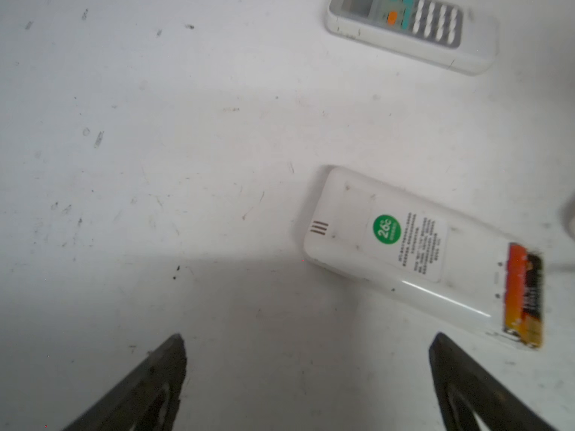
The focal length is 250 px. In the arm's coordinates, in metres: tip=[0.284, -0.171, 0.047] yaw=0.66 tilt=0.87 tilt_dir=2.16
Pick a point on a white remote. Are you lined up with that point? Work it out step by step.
White remote: pixel (438, 31)
Where the gripper would land, going straight down: (296, 338)
Gap right in the image ~ 0.106 m
Gap up in the image ~ 0.194 m
Image right, in the arm's axes = (cos(yaw), sin(yaw)) = (cos(0.66), sin(0.66)) = (0.790, 0.613)
Image up, in the arm's axes = (-sin(yaw), cos(yaw)) = (-0.613, 0.790)
Move = gap right * image right + gap up * image up = 0.106 * (0.790, 0.613) + 0.194 * (-0.613, 0.790) = (-0.035, 0.218) m
Target = tip + move = (0.284, -0.171) + (-0.035, 0.218) = (0.249, 0.047) m
Length of the move = sqrt((-0.035)**2 + 0.218**2) = 0.221 m
Lined up (within 0.02 m)? 0.221 >= 0.02, so no
